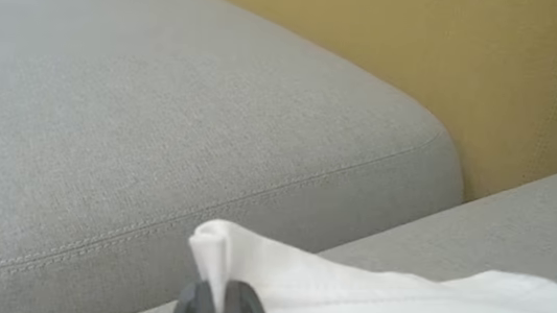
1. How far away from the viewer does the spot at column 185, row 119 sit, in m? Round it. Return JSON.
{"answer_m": 0.49}
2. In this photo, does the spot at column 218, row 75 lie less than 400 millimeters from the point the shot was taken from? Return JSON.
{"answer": false}
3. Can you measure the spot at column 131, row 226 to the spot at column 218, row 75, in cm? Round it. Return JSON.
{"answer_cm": 24}
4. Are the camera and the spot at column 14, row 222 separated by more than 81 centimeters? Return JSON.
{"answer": false}
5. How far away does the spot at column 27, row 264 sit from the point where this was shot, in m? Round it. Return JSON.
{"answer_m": 0.36}
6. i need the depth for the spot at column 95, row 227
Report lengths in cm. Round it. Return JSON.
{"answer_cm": 39}
